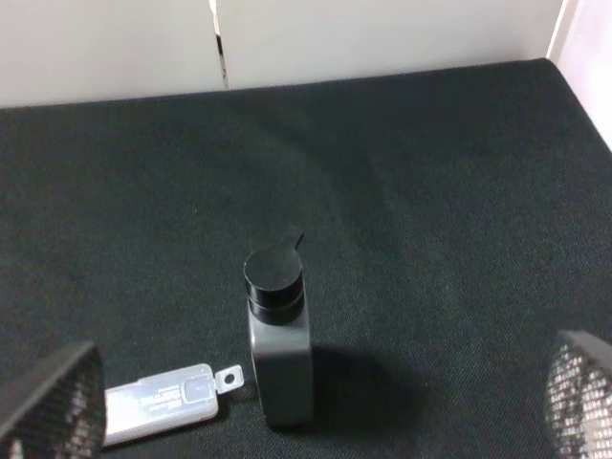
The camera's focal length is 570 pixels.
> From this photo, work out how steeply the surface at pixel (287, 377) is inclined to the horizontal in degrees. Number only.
89
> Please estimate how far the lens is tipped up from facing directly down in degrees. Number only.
43
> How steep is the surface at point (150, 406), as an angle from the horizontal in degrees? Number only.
2
